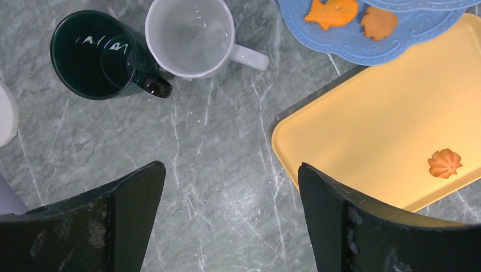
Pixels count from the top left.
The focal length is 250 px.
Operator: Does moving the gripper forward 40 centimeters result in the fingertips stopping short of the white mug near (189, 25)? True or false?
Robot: False
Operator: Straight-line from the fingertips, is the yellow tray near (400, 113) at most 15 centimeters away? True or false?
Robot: False
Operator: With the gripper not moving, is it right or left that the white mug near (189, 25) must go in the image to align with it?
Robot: Right
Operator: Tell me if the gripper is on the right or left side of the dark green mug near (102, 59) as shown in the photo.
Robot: Right
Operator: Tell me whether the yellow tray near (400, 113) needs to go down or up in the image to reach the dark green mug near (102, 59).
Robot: Up
